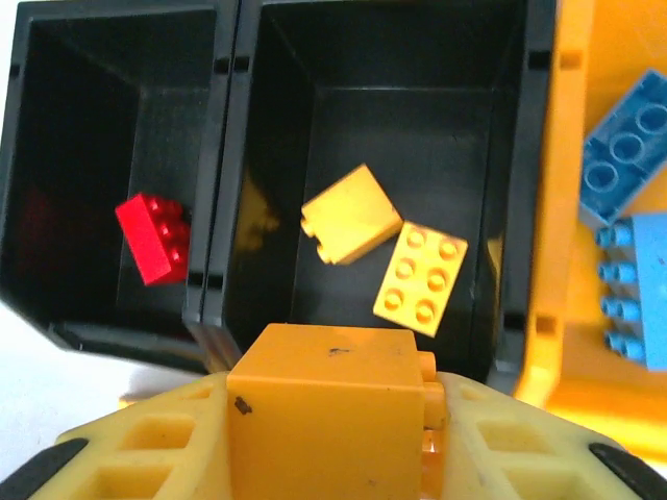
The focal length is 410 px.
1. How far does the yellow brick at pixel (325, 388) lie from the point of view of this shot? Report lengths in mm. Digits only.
72
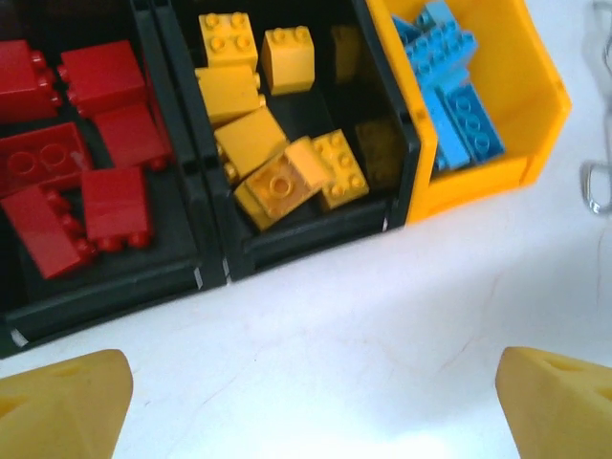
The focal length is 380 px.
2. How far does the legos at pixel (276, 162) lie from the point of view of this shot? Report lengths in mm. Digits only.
231
